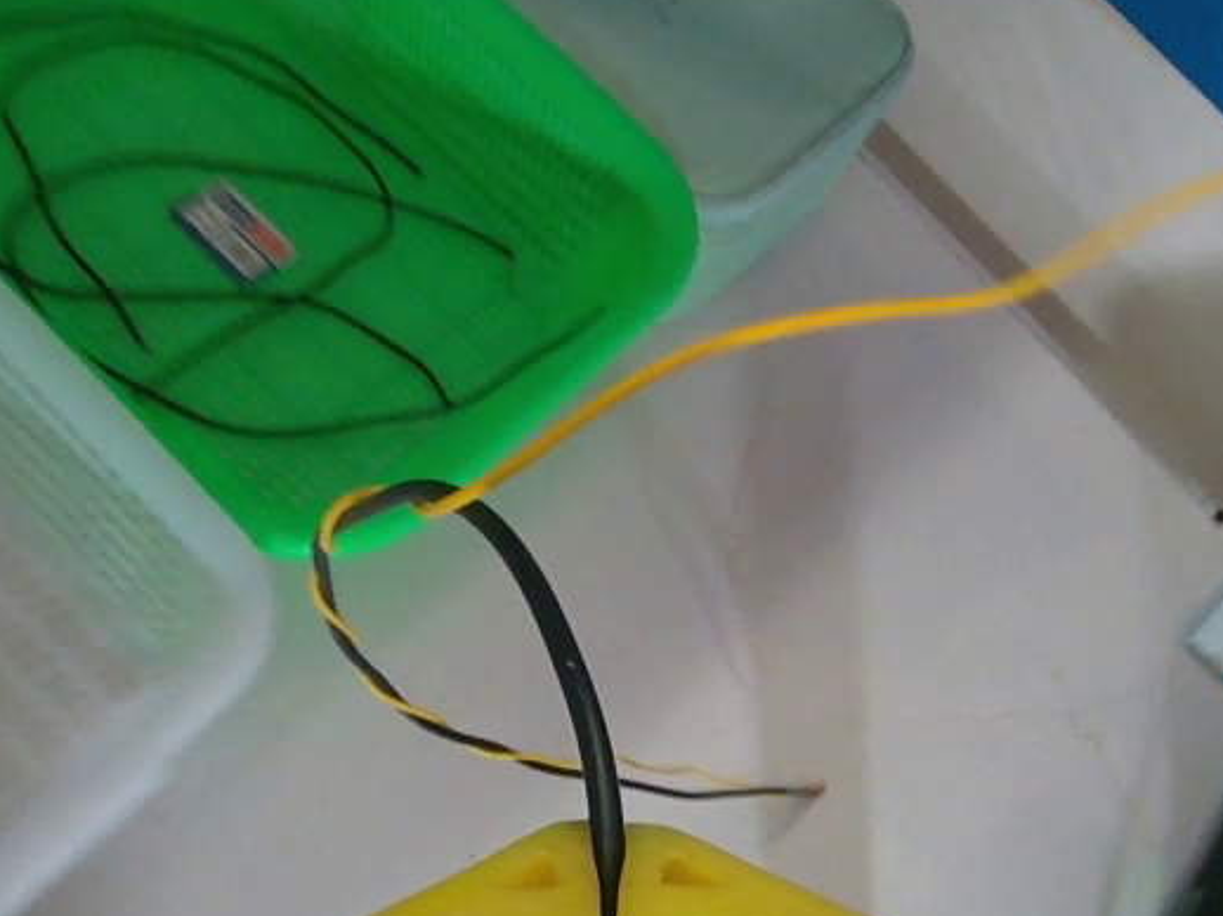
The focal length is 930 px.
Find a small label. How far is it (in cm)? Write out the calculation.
Position in the image: (227, 225)
Edges: (199, 195), (274, 270)
Size in pixels = sqrt((274 - 199)**2 + (270 - 195)**2) = 106 px
True size ~ 5.3 cm
Distance = focal length * true size / size in pixels = 930 * 5.3 / 106 = 46.5 cm
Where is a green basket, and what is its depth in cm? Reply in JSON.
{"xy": [331, 216], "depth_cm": 46.4}
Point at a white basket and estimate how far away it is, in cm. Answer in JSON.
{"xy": [60, 610], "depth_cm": 36.1}
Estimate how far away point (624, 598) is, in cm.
44.1
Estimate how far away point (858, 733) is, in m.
0.451
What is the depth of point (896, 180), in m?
0.623
